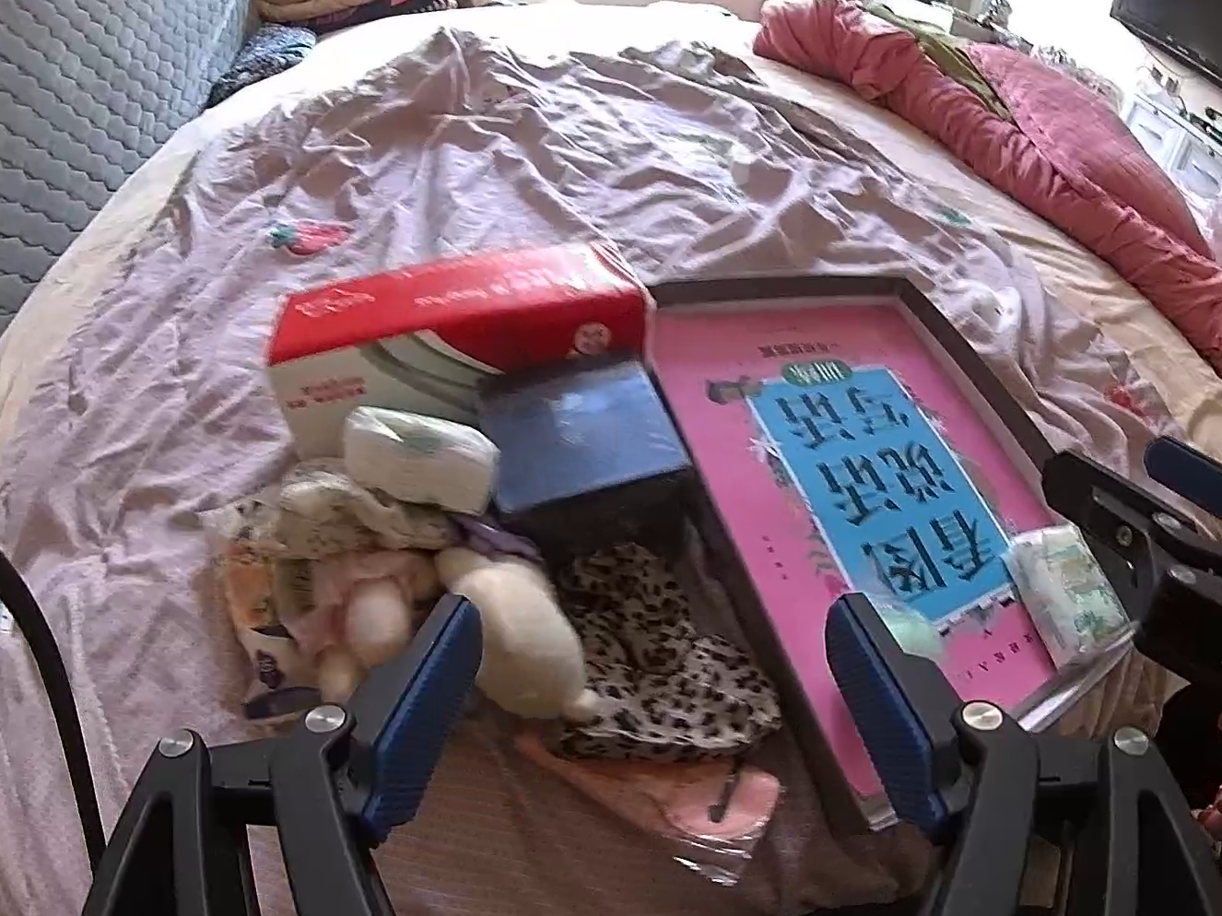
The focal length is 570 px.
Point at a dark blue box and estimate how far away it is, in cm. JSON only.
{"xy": [581, 444], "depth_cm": 21.4}
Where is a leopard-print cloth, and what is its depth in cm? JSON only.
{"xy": [663, 664], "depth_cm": 20.6}
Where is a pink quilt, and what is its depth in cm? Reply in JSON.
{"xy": [1078, 159], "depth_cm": 61.0}
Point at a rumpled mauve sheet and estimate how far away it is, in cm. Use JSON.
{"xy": [497, 159], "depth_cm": 46.9}
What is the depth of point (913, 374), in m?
0.35
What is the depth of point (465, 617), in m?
0.11
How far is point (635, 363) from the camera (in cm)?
24.6
